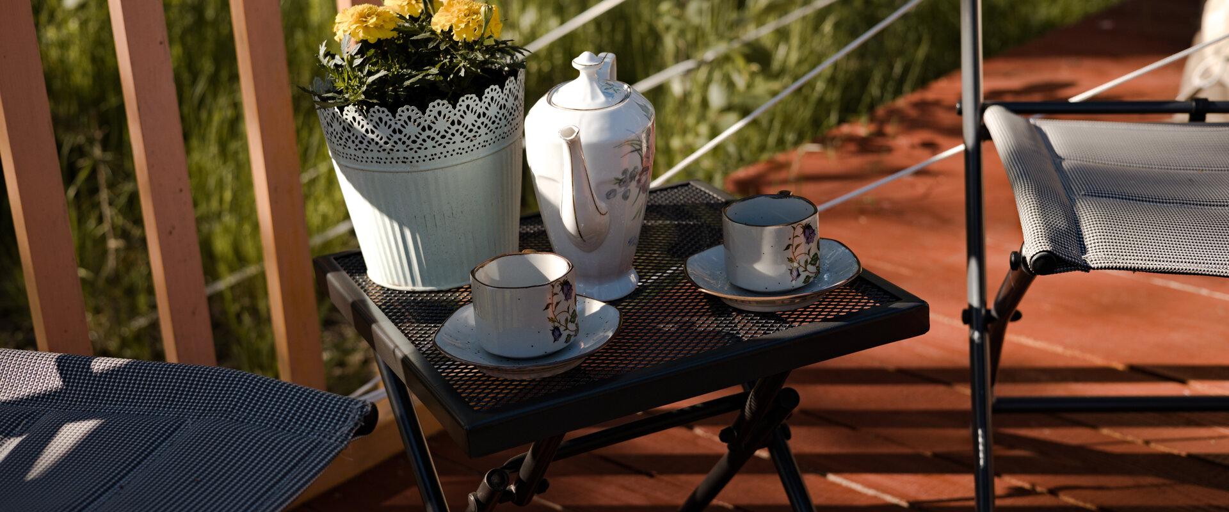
Q1. How far away does the second porcelain teacup at (525, 303) sit from the point where this was shot?
A1. It's about 1.34 meters away.

Q2. How far away does the white saucer at (526, 368) sit from the point where this was shot?
A2. It's about 1.34 meters away.

Q3. How far away does the white porcelain teapot at (594, 172) sit from the point where this was shot?
A3. It's about 1.43 meters away.

Q4. How far away does the second saucer at (774, 301) sit from the point where this was shot?
A4. It's about 1.44 meters away.

Q5. How far away does the spot at (584, 212) sit from the point where this was shot?
A5. It's about 1.45 meters away.

Q6. How far away does the flower pot at (430, 184) sit from the point where this was shot?
A6. It's about 1.49 meters away.

Q7. How much distance separates the camera from the spot at (134, 16)?
A7. It's roughly 1.69 meters from the lens.

Q8. How far does the camera sit from the spot at (402, 228)?
A8. 1.51 meters.

